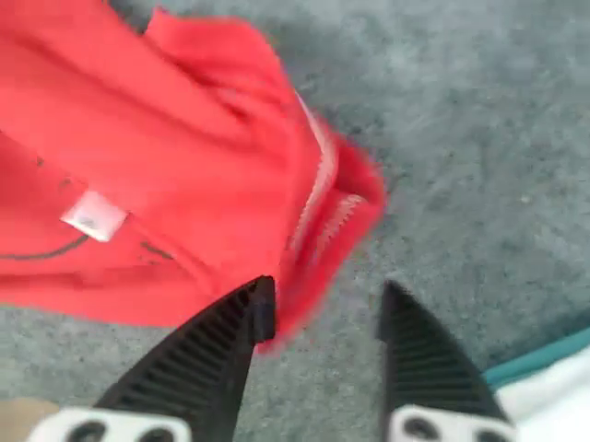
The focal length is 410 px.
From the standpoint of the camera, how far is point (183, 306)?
189 mm

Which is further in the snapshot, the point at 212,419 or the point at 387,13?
the point at 387,13

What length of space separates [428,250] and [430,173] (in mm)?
41

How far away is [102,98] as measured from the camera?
0.17 m

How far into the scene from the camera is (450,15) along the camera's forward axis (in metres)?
0.18

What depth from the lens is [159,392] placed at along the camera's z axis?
0.08 meters

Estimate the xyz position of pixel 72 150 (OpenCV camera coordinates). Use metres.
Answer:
(-0.097, -0.030, 0.176)

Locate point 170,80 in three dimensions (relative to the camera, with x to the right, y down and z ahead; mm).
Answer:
(-55, -59, 173)

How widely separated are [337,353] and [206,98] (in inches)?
5.79

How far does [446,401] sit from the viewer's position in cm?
8.1

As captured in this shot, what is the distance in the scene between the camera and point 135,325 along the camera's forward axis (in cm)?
21.4

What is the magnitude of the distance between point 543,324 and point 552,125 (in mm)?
110

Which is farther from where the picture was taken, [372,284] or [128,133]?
[372,284]

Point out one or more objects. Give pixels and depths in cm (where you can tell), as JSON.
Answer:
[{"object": "teal strip", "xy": [539, 362]}, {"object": "white shirt", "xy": [553, 401], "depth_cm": 19.2}]

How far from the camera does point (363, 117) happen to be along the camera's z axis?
192mm

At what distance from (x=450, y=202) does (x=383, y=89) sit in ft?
0.21

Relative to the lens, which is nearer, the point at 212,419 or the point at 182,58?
the point at 212,419

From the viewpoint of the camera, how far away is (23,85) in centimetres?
16.6
